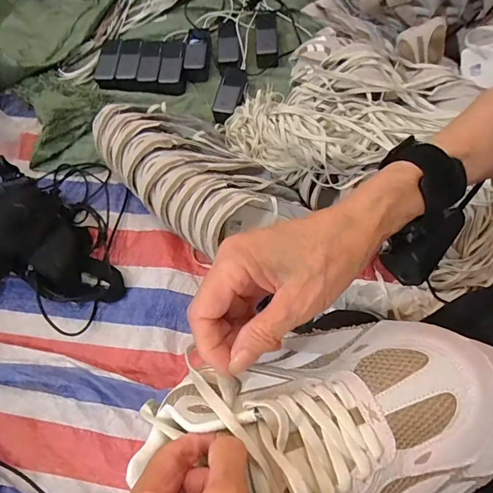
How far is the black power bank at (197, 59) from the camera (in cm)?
95.1
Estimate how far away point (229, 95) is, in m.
0.89
